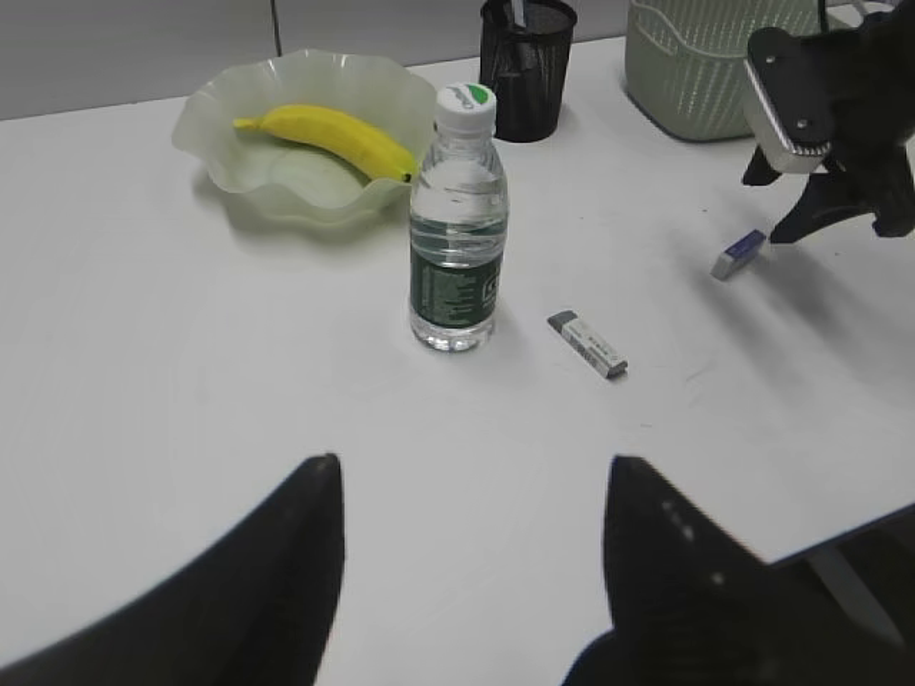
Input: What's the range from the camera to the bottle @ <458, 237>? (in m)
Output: About 0.40 m
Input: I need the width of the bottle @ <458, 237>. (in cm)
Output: About 6 cm
